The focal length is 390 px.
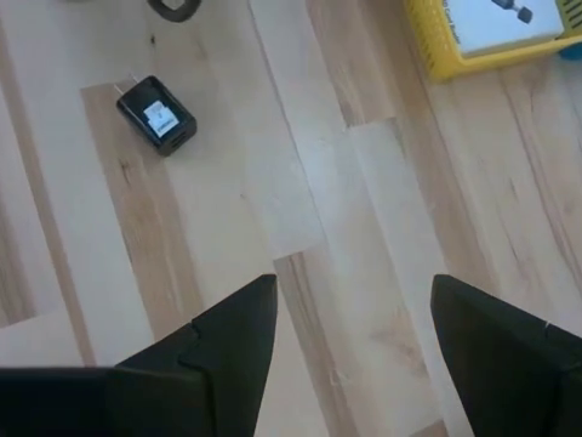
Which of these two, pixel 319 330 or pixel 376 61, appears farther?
pixel 376 61

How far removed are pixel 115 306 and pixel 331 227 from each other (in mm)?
157

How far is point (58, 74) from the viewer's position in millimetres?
276

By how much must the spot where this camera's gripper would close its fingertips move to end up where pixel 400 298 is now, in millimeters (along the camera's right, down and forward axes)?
(67, 42, 190)

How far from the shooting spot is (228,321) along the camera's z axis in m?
0.076

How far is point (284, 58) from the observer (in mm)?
306

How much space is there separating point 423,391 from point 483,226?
0.142 meters

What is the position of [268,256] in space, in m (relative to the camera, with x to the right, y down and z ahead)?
(-0.016, 0.028, 0.285)

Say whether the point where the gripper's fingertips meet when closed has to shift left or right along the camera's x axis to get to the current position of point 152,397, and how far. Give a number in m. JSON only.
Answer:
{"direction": "left", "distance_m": 0.033}

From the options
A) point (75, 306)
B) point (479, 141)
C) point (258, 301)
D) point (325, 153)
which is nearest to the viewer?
point (258, 301)

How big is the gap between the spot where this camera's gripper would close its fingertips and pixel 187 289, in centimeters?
19.0

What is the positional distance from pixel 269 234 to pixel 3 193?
17.2 cm

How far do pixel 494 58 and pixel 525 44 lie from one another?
0.066m

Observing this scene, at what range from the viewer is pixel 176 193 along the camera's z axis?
28.0 cm

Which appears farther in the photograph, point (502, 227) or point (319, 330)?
point (502, 227)

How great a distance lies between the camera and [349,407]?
28.2 cm

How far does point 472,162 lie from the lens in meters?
0.324

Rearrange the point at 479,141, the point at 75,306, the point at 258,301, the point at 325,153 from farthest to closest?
the point at 479,141
the point at 325,153
the point at 75,306
the point at 258,301

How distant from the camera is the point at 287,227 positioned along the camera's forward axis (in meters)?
0.290

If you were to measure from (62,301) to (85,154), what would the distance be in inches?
3.83

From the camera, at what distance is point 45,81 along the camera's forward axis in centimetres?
27.4

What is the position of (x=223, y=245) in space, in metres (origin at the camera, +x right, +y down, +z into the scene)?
(-0.047, 0.019, 0.281)

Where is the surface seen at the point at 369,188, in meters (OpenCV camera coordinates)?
(0.062, -0.023, 0.305)

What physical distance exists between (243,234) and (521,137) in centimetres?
26.0

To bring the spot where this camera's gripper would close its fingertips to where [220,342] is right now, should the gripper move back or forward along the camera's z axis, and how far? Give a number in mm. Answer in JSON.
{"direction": "back", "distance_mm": 41}

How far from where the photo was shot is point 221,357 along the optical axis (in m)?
0.064

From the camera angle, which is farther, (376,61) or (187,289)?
(376,61)
